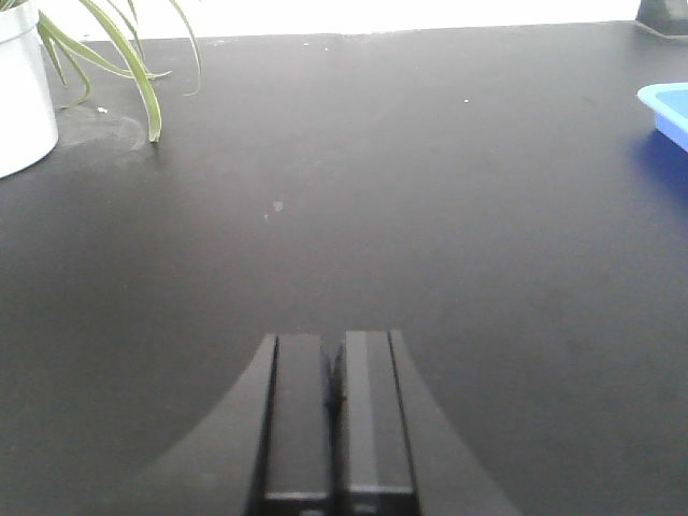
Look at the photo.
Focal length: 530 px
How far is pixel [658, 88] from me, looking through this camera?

Approx. 49.7 cm.

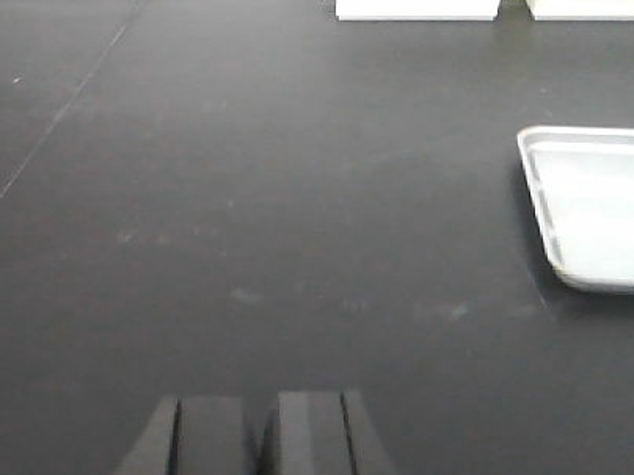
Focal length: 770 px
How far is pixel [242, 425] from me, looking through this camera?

Approx. 10.4 cm.

